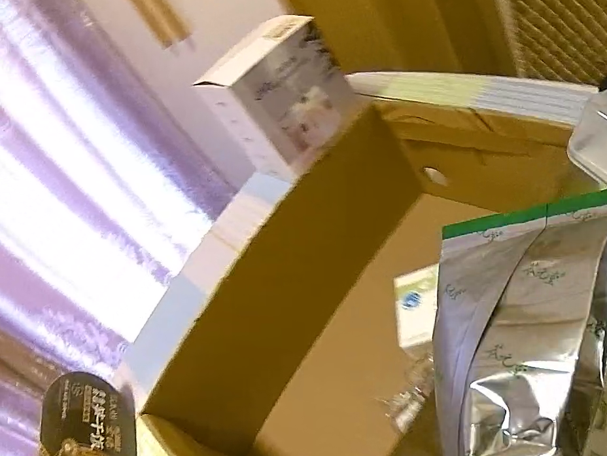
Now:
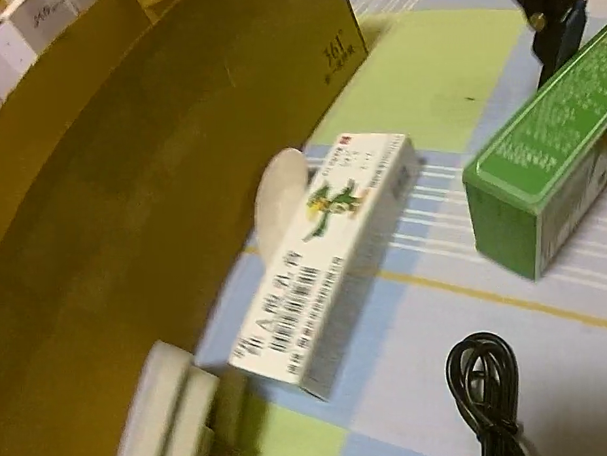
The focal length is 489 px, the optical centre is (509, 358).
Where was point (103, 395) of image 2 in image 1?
out of view
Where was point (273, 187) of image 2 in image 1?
hidden
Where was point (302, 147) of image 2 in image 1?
hidden
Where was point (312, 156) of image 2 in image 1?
hidden
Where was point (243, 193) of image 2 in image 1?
hidden
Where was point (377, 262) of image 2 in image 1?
out of view
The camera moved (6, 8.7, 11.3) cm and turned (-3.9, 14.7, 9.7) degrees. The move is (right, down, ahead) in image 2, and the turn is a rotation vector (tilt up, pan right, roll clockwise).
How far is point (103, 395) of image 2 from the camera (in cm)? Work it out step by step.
Match in image 1: out of view, so can't triangulate
Estimated depth ≈ 15.6 cm
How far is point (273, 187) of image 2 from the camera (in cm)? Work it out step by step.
Match in image 1: hidden, so can't triangulate
Estimated depth ≈ 21.7 cm
